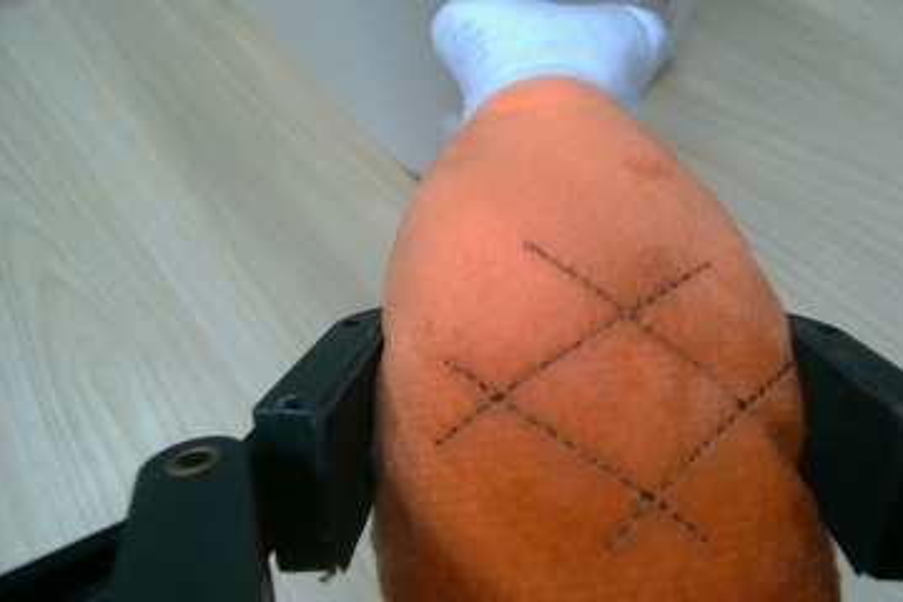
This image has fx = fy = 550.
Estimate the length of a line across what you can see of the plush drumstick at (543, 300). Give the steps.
Real span ≈ 6.0 cm
Opposite edges: (386, 299), (777, 302)
Span in the image = √((777 − 386)² + (302 − 299)²) = 391 px
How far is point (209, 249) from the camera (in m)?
0.231
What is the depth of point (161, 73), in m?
0.286
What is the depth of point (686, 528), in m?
0.067
